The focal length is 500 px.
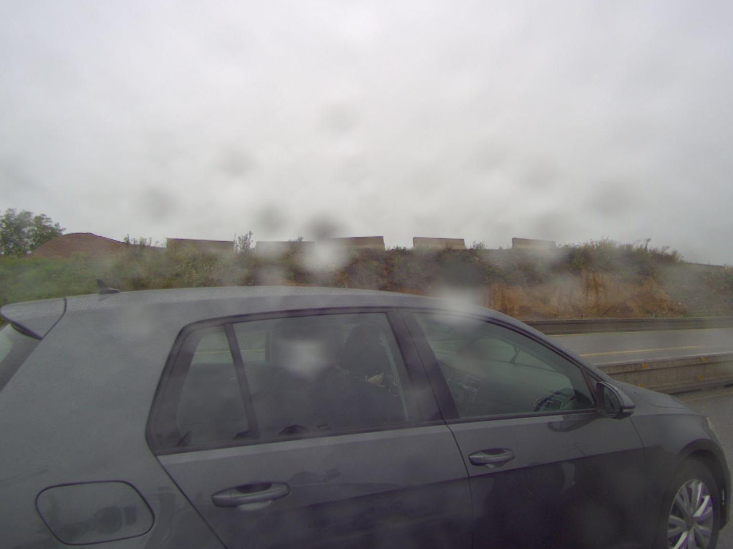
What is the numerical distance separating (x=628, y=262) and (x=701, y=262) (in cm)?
1104

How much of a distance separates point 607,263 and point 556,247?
3525 millimetres

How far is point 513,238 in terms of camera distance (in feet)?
109

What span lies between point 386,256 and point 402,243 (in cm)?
124

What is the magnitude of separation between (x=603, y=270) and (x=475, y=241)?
7.90 m

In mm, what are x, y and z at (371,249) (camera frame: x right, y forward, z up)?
(271, 28743, 1381)

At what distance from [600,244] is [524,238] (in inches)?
188

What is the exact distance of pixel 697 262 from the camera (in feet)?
128

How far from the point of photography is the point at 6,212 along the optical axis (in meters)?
54.5

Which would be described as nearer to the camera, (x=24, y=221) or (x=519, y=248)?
(x=519, y=248)

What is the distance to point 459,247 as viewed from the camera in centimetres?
3033

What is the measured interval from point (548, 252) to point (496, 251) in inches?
122

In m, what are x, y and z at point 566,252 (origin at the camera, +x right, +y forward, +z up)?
(12.33, 31.42, 1.29)

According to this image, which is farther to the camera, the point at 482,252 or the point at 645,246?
the point at 645,246

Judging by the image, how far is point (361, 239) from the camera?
29929 mm

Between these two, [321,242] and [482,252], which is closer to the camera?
[321,242]

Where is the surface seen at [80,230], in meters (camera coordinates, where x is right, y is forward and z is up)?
(-18.50, 31.58, 2.70)

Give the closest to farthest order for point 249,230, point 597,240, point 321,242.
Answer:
point 249,230
point 321,242
point 597,240

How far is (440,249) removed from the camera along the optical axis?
2958cm

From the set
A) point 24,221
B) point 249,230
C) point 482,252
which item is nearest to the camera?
point 249,230

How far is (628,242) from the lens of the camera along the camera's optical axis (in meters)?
33.9

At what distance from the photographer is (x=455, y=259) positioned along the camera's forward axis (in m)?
28.9

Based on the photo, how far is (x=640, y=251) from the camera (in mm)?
33260
